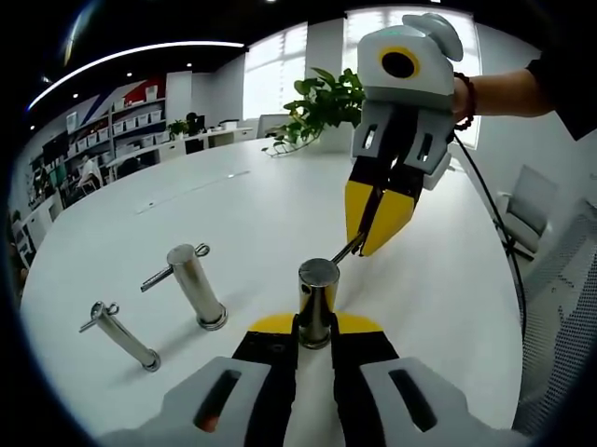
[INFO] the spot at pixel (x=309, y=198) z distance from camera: 0.33 meters
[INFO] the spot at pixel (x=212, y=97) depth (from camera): 4.03 meters
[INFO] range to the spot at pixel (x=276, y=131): 1.76 meters
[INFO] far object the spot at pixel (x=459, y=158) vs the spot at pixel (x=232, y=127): The spot at pixel (x=232, y=127)
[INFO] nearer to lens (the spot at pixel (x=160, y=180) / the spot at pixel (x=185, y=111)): The spot at pixel (x=160, y=180)
